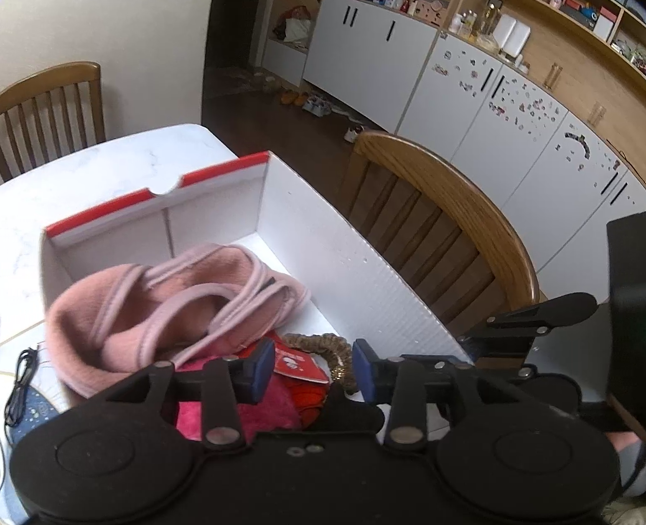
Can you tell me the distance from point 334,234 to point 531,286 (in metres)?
0.357

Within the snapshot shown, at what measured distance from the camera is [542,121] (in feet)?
3.679

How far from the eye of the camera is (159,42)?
30.11 inches

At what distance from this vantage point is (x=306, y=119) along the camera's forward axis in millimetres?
2106

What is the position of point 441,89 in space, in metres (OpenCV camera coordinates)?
(0.656, -0.967, 1.453)

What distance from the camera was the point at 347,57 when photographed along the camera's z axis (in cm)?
179.6

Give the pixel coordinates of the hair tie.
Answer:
(322,344)

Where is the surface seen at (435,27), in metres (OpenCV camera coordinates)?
(0.621, -1.298, 1.274)

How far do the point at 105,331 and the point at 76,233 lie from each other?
96mm

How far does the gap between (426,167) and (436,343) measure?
1.377 feet

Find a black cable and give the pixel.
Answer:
[21, 377]

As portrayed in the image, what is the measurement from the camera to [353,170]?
2.019 feet

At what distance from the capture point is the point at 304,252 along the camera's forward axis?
28.3cm

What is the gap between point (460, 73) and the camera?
132.3cm

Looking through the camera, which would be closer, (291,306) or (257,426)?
(257,426)

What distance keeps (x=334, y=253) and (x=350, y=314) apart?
0.181 ft

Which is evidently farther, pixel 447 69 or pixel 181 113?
pixel 447 69

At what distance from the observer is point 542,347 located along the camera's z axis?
5.32 inches

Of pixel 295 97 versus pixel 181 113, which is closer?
pixel 181 113
